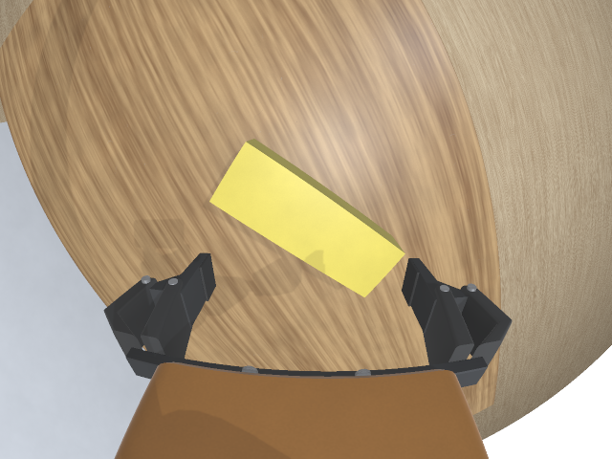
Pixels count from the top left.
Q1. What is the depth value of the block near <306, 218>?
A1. 0.218 meters

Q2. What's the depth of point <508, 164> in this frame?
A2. 1.096 meters

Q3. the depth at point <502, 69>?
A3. 0.912 meters

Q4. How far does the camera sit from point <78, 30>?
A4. 0.168 meters

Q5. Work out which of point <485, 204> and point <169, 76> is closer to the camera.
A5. point <169, 76>

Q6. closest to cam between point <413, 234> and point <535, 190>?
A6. point <413, 234>

